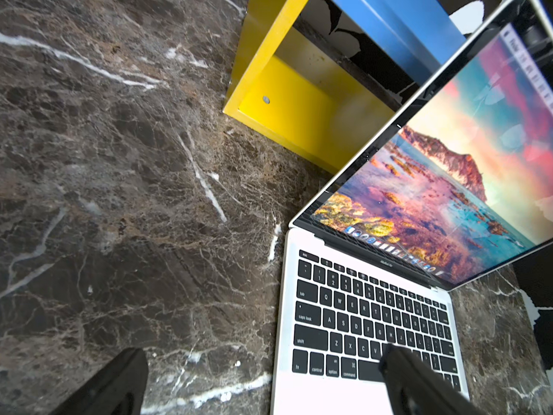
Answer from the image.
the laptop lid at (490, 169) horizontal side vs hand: Right
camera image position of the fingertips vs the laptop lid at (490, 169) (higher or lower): Lower
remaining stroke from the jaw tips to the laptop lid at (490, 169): 0.15 m
